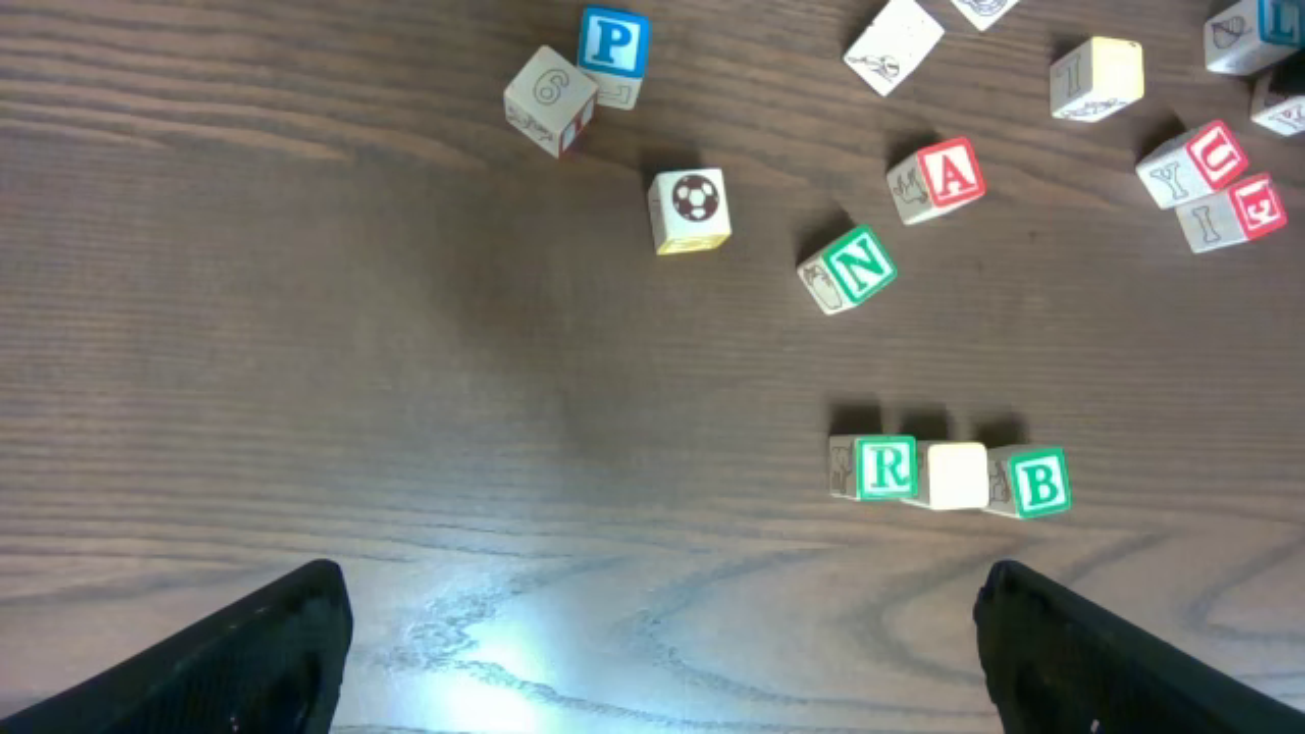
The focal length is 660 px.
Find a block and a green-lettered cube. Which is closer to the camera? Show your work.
Block: at (1098, 78), depth ≈ 33.4 cm
Green-lettered cube: at (871, 459), depth ≈ 30.0 cm
Compare the depths: 30.0 < 33.4
Closer to the camera: green-lettered cube
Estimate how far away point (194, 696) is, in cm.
6.9
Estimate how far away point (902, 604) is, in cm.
33.1
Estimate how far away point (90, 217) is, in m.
0.281
